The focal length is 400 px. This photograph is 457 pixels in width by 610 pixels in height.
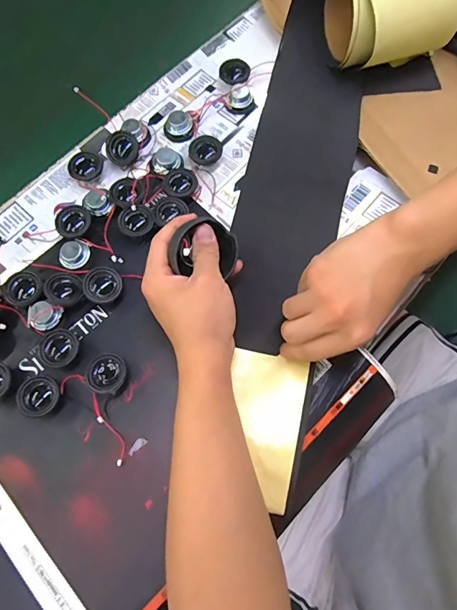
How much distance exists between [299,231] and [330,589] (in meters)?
0.42

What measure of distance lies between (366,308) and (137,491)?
24.1 cm

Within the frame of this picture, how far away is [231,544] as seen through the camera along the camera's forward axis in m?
0.28

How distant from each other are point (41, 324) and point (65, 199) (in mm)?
142

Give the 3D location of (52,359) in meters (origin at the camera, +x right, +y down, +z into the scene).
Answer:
(-0.158, 0.049, 0.364)

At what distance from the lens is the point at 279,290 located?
0.41m

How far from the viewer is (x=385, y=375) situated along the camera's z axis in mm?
376

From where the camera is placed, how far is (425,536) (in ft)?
1.18

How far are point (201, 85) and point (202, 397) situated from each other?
0.38m

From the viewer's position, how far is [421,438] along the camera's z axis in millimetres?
468

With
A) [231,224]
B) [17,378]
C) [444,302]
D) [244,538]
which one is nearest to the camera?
[244,538]

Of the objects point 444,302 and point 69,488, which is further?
point 444,302

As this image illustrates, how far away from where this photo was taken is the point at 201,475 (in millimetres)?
288

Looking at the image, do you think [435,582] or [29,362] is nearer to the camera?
[435,582]

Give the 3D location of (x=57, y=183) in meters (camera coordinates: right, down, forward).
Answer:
(-0.185, -0.131, 0.438)

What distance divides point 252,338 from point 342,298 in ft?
0.36

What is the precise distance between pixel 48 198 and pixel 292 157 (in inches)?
10.42

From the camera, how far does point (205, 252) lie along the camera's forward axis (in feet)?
1.10

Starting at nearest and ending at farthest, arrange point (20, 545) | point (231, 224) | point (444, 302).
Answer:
point (20, 545), point (231, 224), point (444, 302)

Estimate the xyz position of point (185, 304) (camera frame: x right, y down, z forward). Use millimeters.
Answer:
(-34, 0, 317)

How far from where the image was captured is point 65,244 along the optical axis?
1.302ft

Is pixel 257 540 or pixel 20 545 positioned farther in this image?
pixel 20 545

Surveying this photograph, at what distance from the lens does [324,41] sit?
0.47 m
